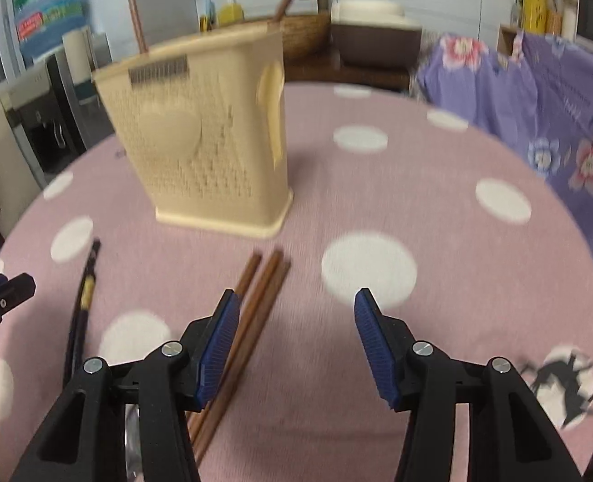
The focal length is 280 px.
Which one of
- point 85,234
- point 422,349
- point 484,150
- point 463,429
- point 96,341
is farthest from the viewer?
point 484,150

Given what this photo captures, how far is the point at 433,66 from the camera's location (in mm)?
545

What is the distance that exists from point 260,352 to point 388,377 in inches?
4.31

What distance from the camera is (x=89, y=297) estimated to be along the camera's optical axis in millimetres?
193

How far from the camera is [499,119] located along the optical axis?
1.669 feet

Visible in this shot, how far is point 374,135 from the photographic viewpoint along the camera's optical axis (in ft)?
1.12

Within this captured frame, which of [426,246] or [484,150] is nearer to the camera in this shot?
[426,246]

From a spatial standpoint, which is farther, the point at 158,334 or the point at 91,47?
the point at 91,47

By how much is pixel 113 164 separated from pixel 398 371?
0.46 m

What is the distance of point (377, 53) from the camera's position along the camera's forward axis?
53.3 cm

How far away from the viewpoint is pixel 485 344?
5.87 inches

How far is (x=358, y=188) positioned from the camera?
0.27m

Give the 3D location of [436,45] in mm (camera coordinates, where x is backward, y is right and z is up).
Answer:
(-555, 385, 528)

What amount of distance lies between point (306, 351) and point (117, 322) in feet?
0.48

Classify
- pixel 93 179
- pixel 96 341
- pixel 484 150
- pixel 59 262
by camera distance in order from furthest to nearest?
pixel 93 179, pixel 484 150, pixel 59 262, pixel 96 341

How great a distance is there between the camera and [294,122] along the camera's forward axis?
15.00 inches

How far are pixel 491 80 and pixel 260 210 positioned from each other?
68.4cm

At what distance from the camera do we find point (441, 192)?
0.25 metres

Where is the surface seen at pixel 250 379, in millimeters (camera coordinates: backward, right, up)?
(-154, -28, -84)

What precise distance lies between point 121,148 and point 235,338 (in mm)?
415

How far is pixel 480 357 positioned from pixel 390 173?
205mm

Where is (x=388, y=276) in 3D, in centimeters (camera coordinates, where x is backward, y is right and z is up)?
(-19.7, 6.7, -2.7)

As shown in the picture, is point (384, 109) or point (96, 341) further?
point (384, 109)
